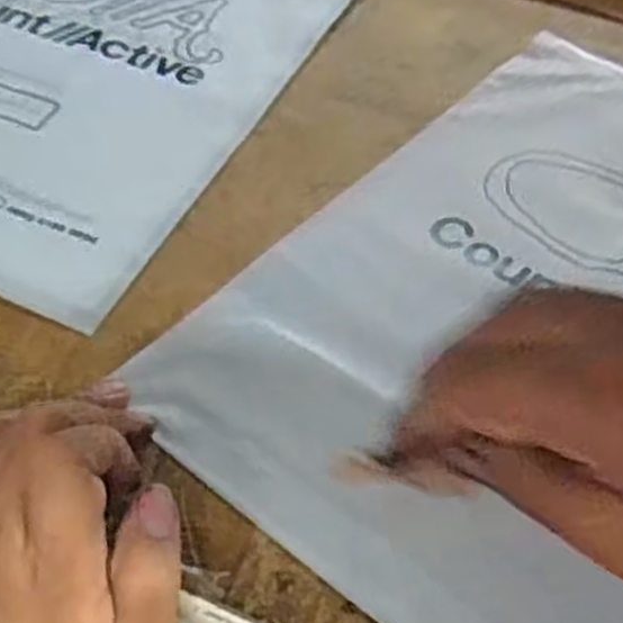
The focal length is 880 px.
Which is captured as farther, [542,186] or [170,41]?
[170,41]

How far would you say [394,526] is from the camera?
33.1 cm

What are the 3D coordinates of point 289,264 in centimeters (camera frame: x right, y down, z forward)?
(-1.1, -1.9, 41.2)

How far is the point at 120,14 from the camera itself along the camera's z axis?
1.805 ft

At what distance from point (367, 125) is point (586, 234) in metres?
0.129

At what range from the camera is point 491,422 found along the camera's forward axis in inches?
9.25

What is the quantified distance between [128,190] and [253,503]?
0.185 metres

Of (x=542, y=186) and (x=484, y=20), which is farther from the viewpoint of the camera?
(x=484, y=20)

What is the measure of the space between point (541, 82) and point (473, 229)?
0.394 ft

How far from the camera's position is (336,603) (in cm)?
30.9

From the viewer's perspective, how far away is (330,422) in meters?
0.357

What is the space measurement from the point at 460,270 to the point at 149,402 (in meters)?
0.162

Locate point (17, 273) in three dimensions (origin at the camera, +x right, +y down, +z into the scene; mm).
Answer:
(-135, -16, 409)

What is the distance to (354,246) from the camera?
424mm

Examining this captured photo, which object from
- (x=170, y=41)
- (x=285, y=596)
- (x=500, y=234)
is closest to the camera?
(x=285, y=596)

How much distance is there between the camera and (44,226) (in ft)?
1.403

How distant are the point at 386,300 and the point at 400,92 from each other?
162mm

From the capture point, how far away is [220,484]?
337mm

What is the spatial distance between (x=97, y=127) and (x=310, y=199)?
0.397ft

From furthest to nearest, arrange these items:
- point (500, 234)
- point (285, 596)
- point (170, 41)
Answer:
1. point (170, 41)
2. point (500, 234)
3. point (285, 596)

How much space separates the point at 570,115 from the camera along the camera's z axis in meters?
0.501

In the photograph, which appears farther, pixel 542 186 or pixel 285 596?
pixel 542 186

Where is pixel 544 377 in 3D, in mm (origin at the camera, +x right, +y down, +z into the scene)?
(59, 18, 229)
